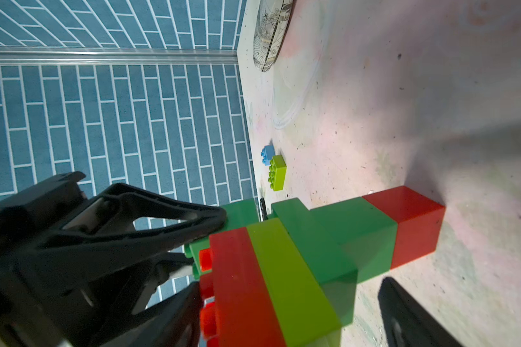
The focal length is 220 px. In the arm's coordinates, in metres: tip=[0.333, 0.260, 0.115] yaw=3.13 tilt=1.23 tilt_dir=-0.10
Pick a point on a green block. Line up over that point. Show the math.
Green block: pixel (310, 264)
Going straight down, the gripper lands at: (455, 232)
Gap right in the image: about 0.002 m
Gap up in the image: about 0.012 m, after correcting for the viewing angle (in raw pixels, the point is below the landing spot)
Image right, in the arm's axes = (cos(yaw), sin(yaw)) = (cos(3.13), sin(3.13)) = (-1.000, 0.012)
Image up, in the arm's axes = (-sin(yaw), cos(yaw)) = (-0.012, -1.000)
Move = gap right * image right + gap up * image up = 0.002 * (-1.000, 0.012) + 0.012 * (-0.012, -1.000) = (-0.002, -0.012) m
Target = tip + move = (0.333, 0.260) + (-0.002, -0.012) = (0.331, 0.248) m
Length of the move = sqrt((-0.002)^2 + (-0.012)^2) = 0.012 m
Lined up before the move (within 0.02 m)? 0.012 < 0.02, so yes
